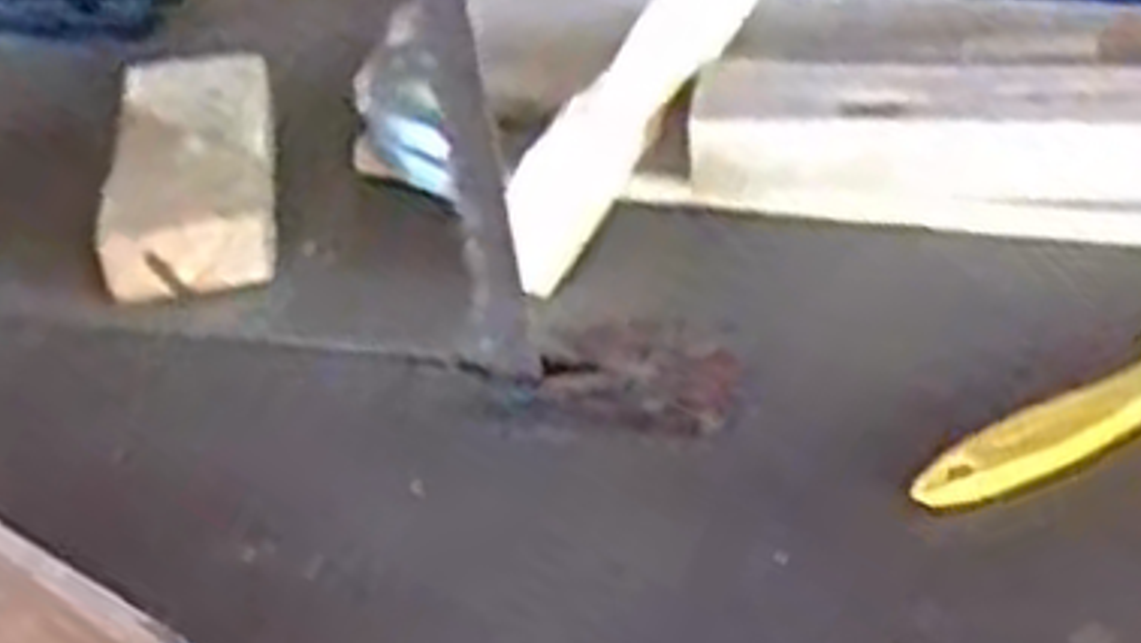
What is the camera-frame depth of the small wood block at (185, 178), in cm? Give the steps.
Edges: (185, 57), (185, 297)
Real span parallel to the image plane ≈ 9.1 cm
Apparent span = 297 - 57 = 240 px
Focal length ≈ 2040 px
Depth = focal length · real span / apparent span = 2040 · 9.1 / 240 = 77.3 cm
